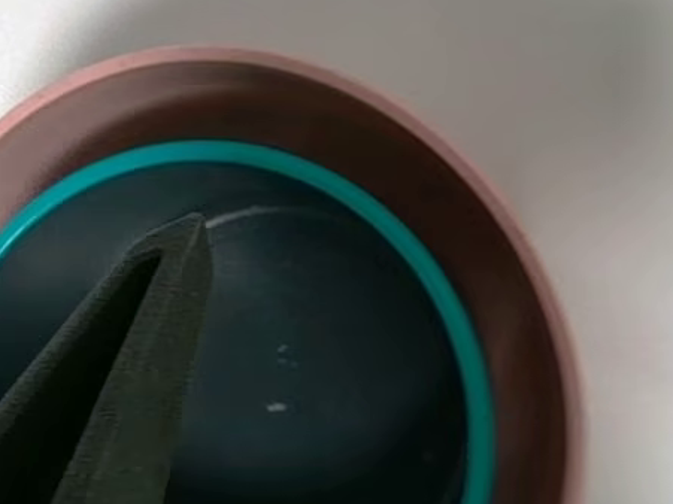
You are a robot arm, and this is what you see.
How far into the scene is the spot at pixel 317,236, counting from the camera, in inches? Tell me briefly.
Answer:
The z-distance from the camera to the spot at pixel 317,236 is 10.0 in.
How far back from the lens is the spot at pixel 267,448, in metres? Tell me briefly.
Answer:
The spot at pixel 267,448 sits 0.258 m from the camera.
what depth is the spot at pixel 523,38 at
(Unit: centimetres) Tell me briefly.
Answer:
The depth of the spot at pixel 523,38 is 24.7 cm.
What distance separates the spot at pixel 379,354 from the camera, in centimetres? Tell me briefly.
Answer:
In this image, the depth of the spot at pixel 379,354 is roughly 25.0 cm.
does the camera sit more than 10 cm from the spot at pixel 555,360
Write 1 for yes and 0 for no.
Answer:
1
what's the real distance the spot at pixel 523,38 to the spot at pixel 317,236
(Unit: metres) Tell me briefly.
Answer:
Between the spot at pixel 523,38 and the spot at pixel 317,236, the distance is 0.073 m.
